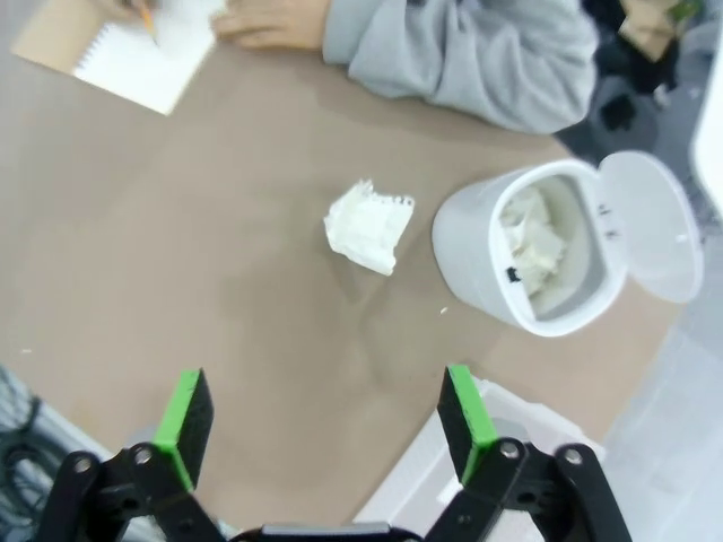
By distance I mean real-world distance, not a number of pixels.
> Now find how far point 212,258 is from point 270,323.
8.6 cm
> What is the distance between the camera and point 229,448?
40.7 cm
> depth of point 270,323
40.0 cm
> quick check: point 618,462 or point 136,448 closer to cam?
point 136,448
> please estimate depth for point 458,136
40.8 cm
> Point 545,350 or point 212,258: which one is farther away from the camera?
point 545,350
